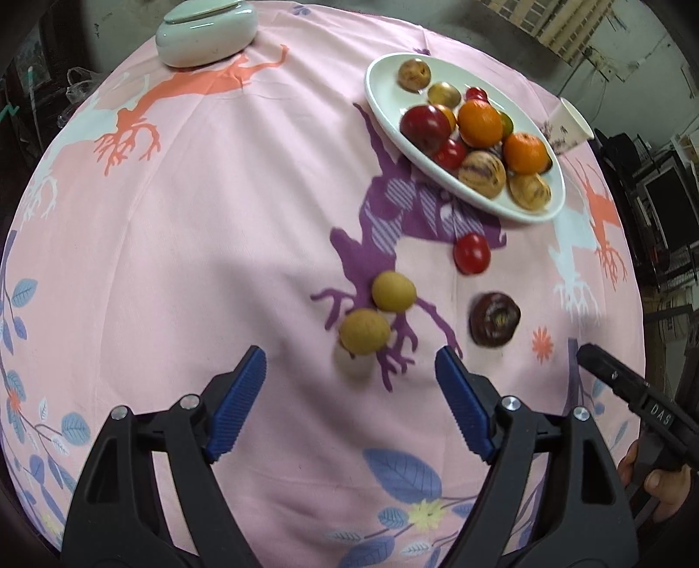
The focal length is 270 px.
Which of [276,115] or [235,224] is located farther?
[276,115]

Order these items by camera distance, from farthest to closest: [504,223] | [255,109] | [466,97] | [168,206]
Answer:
[466,97] > [504,223] > [255,109] > [168,206]

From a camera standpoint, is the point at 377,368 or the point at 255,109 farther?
the point at 255,109

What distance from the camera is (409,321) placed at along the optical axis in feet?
0.58

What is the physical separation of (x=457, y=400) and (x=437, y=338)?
0.09 meters

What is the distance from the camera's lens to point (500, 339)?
6.59 inches

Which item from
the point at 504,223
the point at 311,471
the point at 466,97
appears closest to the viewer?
the point at 311,471

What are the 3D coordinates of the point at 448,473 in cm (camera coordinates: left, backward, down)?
(-7.2, -14.8, 14.2)

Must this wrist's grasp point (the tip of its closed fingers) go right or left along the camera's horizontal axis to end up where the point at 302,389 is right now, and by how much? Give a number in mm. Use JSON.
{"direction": "left", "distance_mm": 28}

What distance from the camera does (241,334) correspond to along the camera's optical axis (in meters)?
0.15

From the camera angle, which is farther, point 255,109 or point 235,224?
point 255,109

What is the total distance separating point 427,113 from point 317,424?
0.23m

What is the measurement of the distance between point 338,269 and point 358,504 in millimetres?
163

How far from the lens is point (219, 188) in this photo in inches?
6.87

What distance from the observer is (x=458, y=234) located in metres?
0.21

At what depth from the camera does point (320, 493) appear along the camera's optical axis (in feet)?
0.43

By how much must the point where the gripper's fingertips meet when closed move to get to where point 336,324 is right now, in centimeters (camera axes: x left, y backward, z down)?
(0.8, -3.6, -0.6)

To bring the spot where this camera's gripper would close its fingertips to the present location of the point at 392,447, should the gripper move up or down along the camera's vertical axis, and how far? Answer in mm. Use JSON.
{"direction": "down", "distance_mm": 75}

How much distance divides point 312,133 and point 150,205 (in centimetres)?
14.5

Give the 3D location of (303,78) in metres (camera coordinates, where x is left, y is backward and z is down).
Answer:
(0.049, -0.227, -0.214)

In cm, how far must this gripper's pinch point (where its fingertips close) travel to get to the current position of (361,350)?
2.3

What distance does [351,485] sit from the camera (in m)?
0.14

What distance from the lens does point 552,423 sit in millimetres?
62

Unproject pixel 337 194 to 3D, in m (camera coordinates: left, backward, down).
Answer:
(0.009, -0.192, -0.062)

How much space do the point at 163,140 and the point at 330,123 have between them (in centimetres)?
15.6

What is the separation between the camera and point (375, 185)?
201mm

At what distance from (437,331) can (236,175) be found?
18.7 cm
